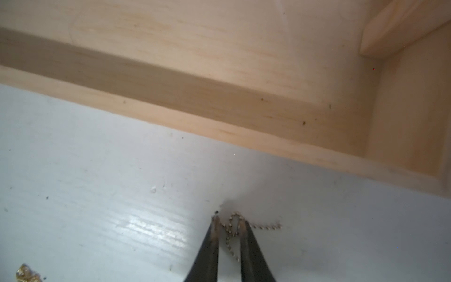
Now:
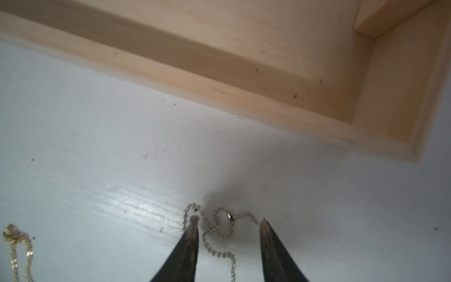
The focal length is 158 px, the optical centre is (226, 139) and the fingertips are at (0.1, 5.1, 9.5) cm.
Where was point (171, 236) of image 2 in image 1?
[181, 274]
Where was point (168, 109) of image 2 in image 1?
[176, 143]
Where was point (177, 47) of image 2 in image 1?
[182, 82]
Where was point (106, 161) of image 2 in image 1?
[115, 196]
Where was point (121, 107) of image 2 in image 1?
[129, 142]
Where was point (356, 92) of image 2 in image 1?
[369, 116]
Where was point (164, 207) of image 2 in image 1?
[173, 243]
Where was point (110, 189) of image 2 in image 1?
[119, 225]
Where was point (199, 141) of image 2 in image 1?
[207, 172]
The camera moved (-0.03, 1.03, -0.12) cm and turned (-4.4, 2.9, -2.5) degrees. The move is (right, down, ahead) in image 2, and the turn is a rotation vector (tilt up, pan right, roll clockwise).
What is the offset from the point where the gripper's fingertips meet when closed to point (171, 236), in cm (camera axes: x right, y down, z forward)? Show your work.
In image 1: (181, 274)
Lens distortion: small
Corrected for the turn = (181, 274) rotated by (4.4, -2.9, 2.5) degrees = (170, 254)
Disparity in y = 254 - 236 = 18 px
Pixels from centre = 254 - 139 = 115 px
Depth = (focal length * move down - pixels from centre * move ahead) / disparity = (158 * 1.03 - 115 * (-0.12)) / 18 = (162.74 - (-13.8)) / 18 = 176.54 / 18 = 9.8 cm
Right of the camera ~ -3.4 cm
Down from the camera ~ 5.6 cm
Offset = (right, down, depth) - fingertips = (-3.4, 5.6, 9.8) - (0.1, 5.1, 9.5) = (-3.5, 0.5, 0.3) cm
Is that point where the fingertips would close? maybe
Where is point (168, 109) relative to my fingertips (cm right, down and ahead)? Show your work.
In image 1: (176, 143)
Lens distortion: small, but non-square pixels can throw off triangulation
Estimated depth ~ 9.8 cm
Right of the camera ~ -3.6 cm
Down from the camera ~ -1.7 cm
Offset = (right, down, depth) - fingertips = (-3.6, -1.7, 9.8) - (0.1, 5.1, 9.5) = (-3.7, -6.8, 0.3) cm
Is that point where the fingertips would close? no
